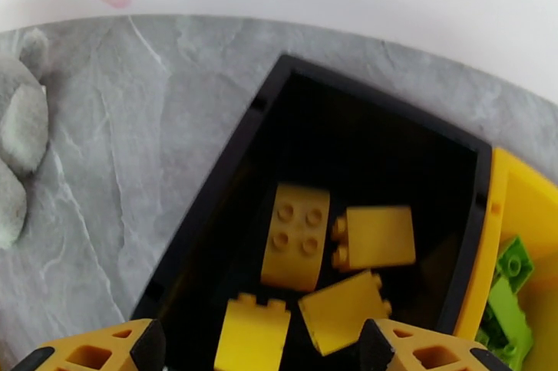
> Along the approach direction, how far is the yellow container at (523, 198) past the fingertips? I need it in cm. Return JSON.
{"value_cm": 5.4}
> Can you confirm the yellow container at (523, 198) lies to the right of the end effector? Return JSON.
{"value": true}
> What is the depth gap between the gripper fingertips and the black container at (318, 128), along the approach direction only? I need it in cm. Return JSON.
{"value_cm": 11.6}
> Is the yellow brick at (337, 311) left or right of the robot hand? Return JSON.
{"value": "right"}
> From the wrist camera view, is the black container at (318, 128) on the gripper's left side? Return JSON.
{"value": false}
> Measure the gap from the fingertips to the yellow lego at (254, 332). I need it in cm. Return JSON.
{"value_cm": 6.1}
